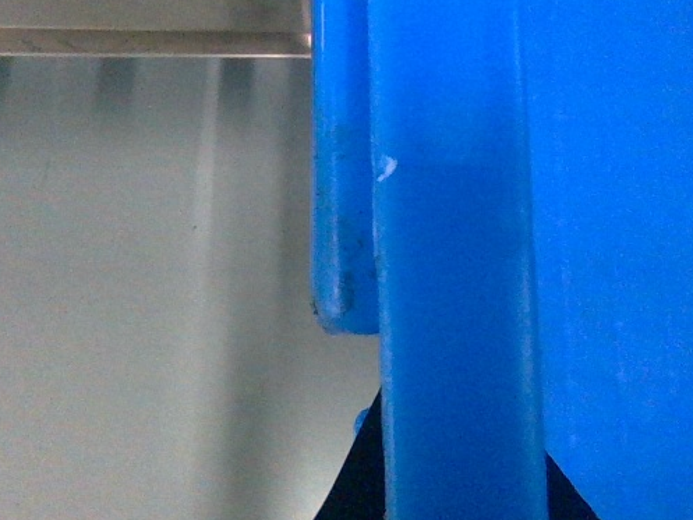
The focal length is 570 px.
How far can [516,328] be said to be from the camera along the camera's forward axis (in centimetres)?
5.9

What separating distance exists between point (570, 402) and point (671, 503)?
0.056 metres

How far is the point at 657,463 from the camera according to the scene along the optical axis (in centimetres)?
20.2

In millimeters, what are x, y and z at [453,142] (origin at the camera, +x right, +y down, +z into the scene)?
(12, -13, 60)

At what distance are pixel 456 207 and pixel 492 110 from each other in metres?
0.012

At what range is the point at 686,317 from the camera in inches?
8.15

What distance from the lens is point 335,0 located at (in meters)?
0.081

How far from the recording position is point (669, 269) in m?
0.208

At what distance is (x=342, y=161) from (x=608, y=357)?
169 mm

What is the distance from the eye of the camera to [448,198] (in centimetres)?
6.0

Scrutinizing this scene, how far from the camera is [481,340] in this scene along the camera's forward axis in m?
0.059

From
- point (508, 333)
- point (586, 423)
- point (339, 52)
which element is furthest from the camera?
point (586, 423)

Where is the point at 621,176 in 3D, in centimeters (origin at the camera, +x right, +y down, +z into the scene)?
(10.7, -3.3, 21.1)

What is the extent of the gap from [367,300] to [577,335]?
153 millimetres

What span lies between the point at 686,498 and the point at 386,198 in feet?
0.696

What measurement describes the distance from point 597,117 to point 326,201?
17.6 centimetres

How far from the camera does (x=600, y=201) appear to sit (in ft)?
0.691

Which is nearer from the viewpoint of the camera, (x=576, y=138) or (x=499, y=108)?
(x=499, y=108)

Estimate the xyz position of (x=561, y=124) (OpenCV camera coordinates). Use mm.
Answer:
(83, -52, 211)

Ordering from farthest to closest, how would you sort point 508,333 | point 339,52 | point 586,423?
1. point 586,423
2. point 339,52
3. point 508,333

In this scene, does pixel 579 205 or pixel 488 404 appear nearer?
pixel 488 404

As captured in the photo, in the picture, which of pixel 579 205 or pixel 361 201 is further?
pixel 579 205

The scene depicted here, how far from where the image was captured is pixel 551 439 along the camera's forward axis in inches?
7.94
